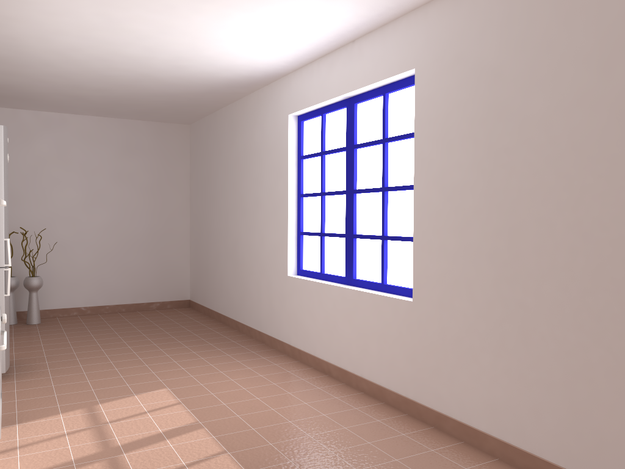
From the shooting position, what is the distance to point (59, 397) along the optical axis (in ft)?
12.0

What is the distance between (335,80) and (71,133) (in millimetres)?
4068

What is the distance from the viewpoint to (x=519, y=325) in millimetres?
2654

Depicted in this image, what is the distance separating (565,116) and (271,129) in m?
3.14

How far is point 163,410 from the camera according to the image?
135 inches

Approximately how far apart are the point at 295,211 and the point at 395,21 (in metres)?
1.94

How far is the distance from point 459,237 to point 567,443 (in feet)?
3.70

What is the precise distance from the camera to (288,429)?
3126mm

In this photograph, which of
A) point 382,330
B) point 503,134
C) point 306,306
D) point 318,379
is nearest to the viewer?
point 503,134

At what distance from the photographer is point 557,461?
2.47 m

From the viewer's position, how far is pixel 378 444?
2921 mm

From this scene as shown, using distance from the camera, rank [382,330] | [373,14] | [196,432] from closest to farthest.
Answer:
[196,432] < [373,14] < [382,330]

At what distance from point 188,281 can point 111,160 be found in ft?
6.21

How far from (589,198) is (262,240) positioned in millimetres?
3438

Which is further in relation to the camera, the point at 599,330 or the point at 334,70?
the point at 334,70

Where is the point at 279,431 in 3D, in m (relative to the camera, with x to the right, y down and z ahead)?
(-0.19, 1.13, 3.10)

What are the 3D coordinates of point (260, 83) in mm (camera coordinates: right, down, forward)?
(-490, -1429, 5142)

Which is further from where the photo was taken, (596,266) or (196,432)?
(196,432)

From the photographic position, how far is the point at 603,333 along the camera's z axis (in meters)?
2.27

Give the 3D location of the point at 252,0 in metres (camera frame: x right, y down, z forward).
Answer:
(-0.35, -1.37, 3.18)

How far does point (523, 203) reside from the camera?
8.60 feet

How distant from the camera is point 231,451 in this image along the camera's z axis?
111 inches

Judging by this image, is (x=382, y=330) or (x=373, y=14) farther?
(x=382, y=330)
